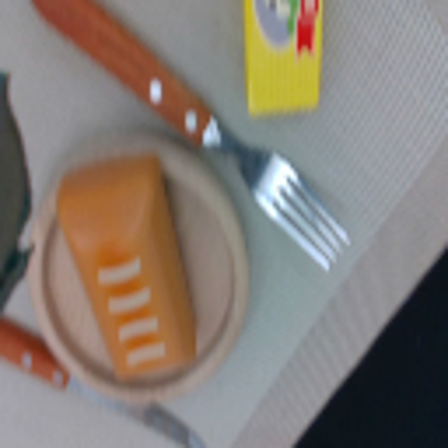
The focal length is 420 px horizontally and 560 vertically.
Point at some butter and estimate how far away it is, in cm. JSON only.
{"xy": [285, 36], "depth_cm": 20.1}
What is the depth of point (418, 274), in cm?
26.0
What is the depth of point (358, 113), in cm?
22.4
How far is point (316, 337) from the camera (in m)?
0.28
